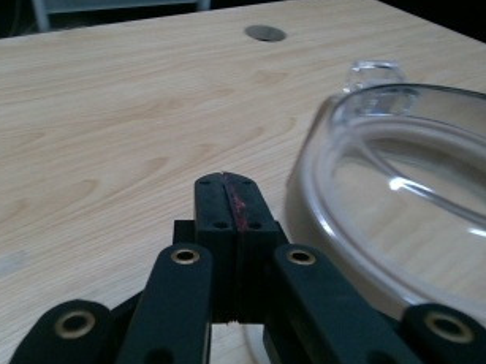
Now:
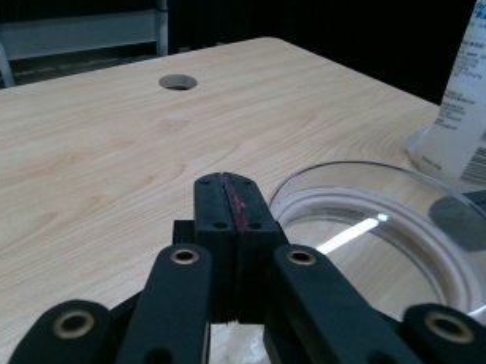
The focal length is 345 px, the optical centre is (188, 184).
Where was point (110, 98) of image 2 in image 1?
[196, 45]
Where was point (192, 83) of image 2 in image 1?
[278, 35]
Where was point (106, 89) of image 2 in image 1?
[190, 35]
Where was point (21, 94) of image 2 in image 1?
[101, 34]
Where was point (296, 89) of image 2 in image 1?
[396, 48]
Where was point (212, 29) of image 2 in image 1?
out of view
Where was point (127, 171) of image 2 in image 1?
[233, 120]
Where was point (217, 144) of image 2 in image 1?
[324, 99]
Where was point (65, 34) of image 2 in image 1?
out of view
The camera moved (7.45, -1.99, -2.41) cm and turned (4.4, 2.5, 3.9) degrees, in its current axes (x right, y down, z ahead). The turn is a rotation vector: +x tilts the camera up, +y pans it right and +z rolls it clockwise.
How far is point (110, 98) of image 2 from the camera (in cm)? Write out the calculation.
Match in image 1: (196, 45)
Lens distortion: small
With the camera's turn undone = (196, 45) rotated by (-4.4, -2.5, -3.9) degrees = (173, 75)
Shift in x = 173 - 110 = 63 px
Pixels from centre = 173 - 188 = -15 px
Depth = (focal length * move right - pixels from centre * move ahead) / shift = (345 * 7.45 - (-15) * (-2.41)) / 63 = (2570.25 - 36.15) / 63 = 2534.1 / 63 = 40.2 cm
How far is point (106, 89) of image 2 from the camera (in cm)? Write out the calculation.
Match in image 1: (190, 35)
Lens distortion: small
With the camera's turn undone = (190, 35) rotated by (-4.4, -2.5, -3.9) degrees = (166, 66)
Shift in x = 166 - 106 = 60 px
Pixels from centre = 166 - 188 = -22 px
Depth = (focal length * move right - pixels from centre * move ahead) / shift = (345 * 7.45 - (-22) * (-2.41)) / 60 = (2570.25 - 53.02) / 60 = 2517.23 / 60 = 42.0 cm
